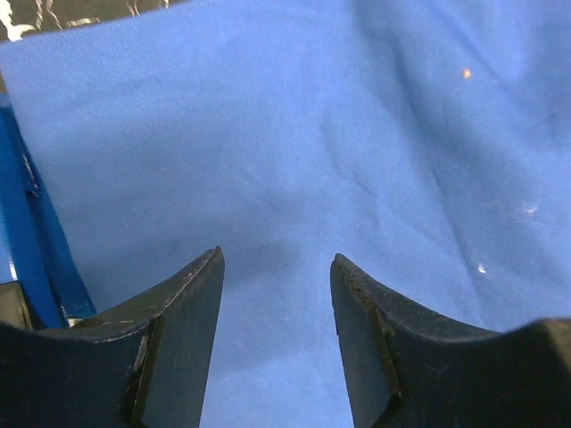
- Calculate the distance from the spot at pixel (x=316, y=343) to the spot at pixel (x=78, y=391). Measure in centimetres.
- 17.2 centimetres
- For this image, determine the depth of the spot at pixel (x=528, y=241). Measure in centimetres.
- 20.6 centimetres
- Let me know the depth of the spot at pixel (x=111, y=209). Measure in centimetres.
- 18.2 centimetres
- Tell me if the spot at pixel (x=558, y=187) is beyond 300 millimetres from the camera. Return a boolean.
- False
